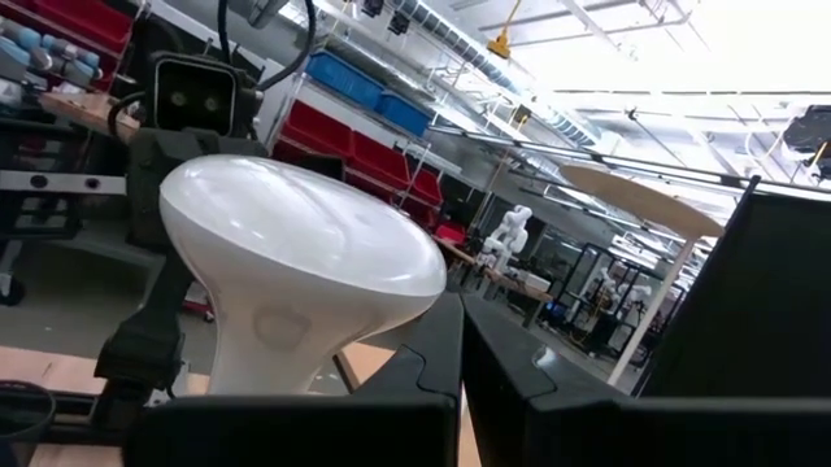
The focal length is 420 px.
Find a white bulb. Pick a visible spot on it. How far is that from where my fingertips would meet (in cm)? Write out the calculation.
Where the fingertips would meet: at (458, 306), depth ≈ 10.9 cm
White bulb: at (316, 266), depth ≈ 10.4 cm
Ahead = object depth − fingertip depth = 10.4 − 10.9 = -0.5 cm
Right of the fingertips ≈ -3.6 cm
Down from the fingertips ≈ -1.1 cm
Straight-line distance = √(ahead² + right² + down²) = √((-0.5)² + (-3.6)² + (-1.1)²) = 3.8 cm
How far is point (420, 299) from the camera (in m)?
0.118
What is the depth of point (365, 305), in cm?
11.0
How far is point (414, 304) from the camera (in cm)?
11.7
